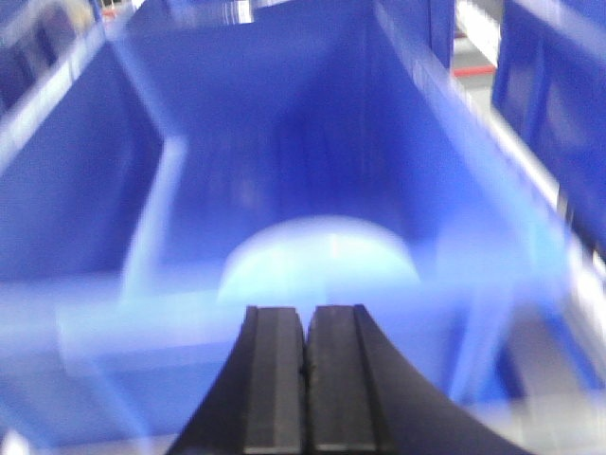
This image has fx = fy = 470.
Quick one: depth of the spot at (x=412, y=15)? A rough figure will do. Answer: roughly 0.61 m
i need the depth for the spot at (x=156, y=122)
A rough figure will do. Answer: roughly 0.65 m
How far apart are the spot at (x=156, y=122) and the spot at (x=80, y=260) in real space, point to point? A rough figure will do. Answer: roughly 0.27 m
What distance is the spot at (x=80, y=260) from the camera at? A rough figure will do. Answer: roughly 0.44 m
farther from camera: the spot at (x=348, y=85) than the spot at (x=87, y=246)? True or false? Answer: true
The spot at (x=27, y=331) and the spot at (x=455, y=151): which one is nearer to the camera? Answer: the spot at (x=27, y=331)
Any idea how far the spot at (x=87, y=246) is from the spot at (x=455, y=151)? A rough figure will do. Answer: roughly 0.35 m
